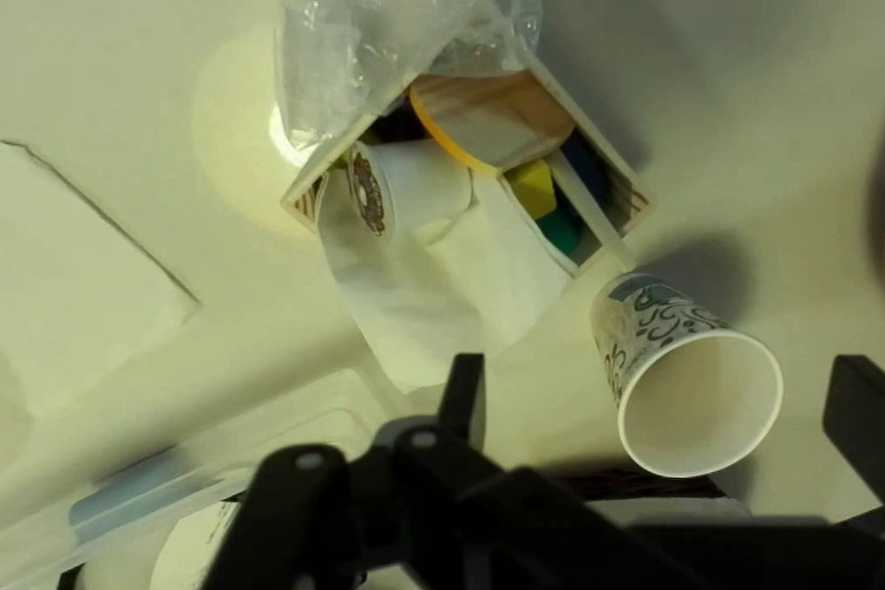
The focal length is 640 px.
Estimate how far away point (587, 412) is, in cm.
45.2
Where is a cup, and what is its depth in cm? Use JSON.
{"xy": [692, 374], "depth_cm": 39.8}
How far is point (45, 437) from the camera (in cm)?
39.2
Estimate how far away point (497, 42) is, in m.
0.281
